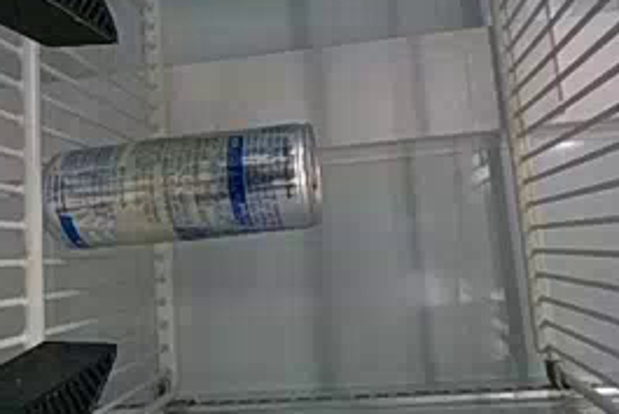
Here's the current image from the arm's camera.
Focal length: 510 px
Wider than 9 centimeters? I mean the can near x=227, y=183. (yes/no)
no
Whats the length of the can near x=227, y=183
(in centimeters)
13.1
